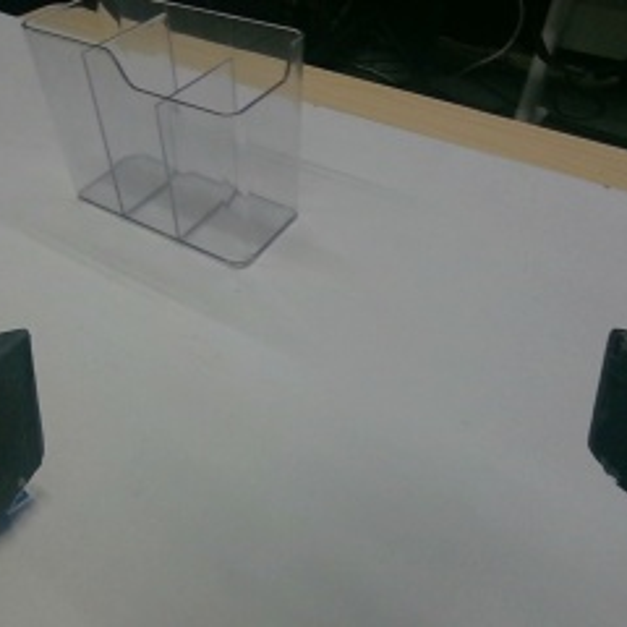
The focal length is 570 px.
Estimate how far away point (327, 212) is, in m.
0.327
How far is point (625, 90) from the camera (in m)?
1.734
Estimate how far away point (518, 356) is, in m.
0.252
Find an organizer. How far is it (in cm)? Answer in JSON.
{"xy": [165, 77], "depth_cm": 30.2}
